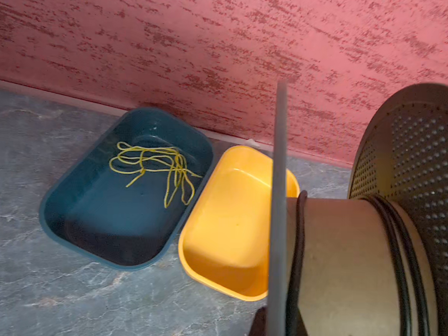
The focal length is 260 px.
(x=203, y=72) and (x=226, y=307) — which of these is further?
(x=203, y=72)

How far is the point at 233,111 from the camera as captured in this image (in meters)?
0.548

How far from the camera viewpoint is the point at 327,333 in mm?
92

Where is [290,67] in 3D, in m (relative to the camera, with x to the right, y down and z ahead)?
(0.120, -0.166, 0.443)

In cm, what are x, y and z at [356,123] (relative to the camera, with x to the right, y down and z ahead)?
(30.1, -9.6, 54.0)

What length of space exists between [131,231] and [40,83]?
314 millimetres

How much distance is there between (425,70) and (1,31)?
69.0 centimetres

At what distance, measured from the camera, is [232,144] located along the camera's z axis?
23.22 inches

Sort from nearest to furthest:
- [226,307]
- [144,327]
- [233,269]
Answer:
[144,327], [226,307], [233,269]

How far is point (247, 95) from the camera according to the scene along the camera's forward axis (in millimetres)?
508

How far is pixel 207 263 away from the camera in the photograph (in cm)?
44.6

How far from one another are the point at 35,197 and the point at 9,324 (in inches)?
6.15

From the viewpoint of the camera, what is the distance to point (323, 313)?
3.67 inches

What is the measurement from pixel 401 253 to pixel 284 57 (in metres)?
0.392

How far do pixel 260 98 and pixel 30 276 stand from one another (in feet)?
1.408

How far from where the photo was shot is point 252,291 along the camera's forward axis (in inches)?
16.29

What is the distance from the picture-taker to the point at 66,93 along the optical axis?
0.545m

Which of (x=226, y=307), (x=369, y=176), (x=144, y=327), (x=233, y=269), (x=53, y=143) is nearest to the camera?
(x=369, y=176)

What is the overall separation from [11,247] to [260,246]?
0.354 metres

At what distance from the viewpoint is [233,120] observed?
1.876ft

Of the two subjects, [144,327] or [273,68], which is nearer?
[144,327]

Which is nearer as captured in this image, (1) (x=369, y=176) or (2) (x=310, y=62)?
(1) (x=369, y=176)

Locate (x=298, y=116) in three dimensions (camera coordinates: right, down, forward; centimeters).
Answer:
(16.3, -10.4, 54.2)
